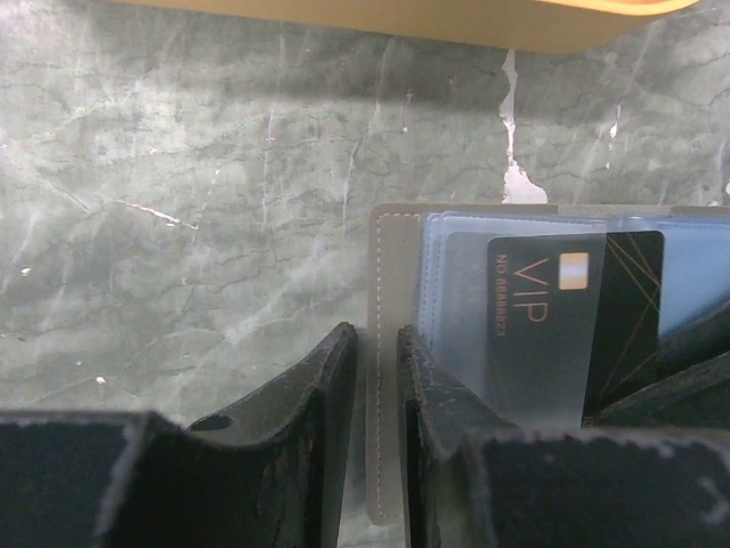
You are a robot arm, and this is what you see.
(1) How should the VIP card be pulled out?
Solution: Grip it by its exposed edge and slide it gently out of the clear pocket without bending it.
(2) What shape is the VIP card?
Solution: Rectangle with rounded corners
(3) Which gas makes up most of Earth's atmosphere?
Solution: Nitrogen
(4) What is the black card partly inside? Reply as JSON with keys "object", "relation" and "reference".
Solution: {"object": "black card", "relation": "partly in", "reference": "clear plastic pocket"}
(5) I want to know how far the point at (434, 219) is from the camera. [cm] Reply in plain English.
Solution: Somewhere near 14.9 cm.
(6) Depth of the card holder at (387, 287) from the viewer (cm)? Reply in plain English.
Solution: 15.2 cm or so.
